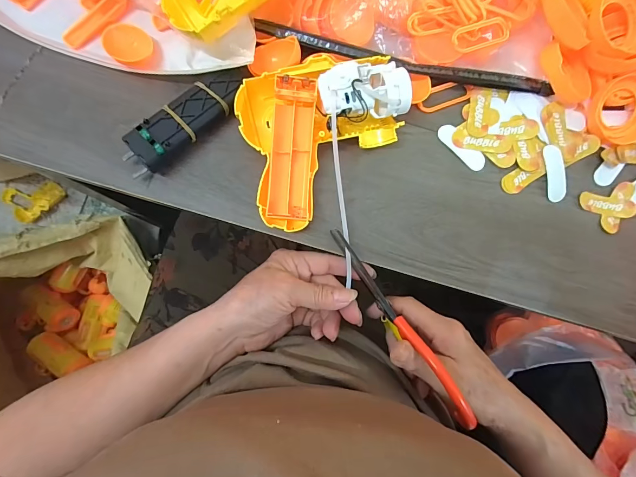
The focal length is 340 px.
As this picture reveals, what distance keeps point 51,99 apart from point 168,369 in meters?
0.24

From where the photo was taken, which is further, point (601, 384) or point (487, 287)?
point (601, 384)

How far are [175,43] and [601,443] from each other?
0.71 m

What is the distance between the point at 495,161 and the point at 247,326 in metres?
0.26

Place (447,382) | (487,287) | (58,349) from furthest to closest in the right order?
(58,349), (487,287), (447,382)

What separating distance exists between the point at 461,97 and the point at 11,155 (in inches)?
15.23

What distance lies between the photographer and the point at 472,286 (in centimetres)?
29.4

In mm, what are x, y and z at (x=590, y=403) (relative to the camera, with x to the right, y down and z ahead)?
(393, 237, 491)

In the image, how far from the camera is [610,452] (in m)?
0.49

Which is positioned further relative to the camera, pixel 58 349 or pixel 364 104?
pixel 58 349

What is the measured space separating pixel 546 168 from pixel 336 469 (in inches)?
11.88

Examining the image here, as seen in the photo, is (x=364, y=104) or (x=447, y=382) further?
(x=364, y=104)

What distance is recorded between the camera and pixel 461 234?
29.8 cm

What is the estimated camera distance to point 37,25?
291 mm

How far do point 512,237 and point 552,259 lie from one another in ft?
0.14

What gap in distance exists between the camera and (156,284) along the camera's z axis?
1.249ft

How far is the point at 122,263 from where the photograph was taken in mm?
556

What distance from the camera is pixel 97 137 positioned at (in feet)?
0.93

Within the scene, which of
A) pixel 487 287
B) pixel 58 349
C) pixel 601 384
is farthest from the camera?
pixel 58 349

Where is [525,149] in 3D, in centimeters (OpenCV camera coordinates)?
(18.7, -8.0, 30.7)

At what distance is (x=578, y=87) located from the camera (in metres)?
0.31

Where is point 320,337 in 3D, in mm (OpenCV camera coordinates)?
(2, 82, 280)

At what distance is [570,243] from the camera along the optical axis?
1.004 feet
